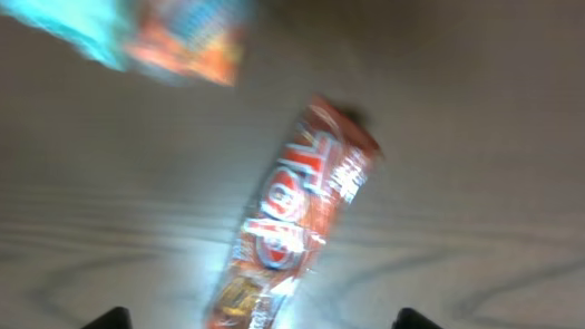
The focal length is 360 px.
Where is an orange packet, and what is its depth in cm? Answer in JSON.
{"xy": [317, 177], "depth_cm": 20.9}
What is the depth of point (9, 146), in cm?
23.4
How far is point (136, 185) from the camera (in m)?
0.24
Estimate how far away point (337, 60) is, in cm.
21.6
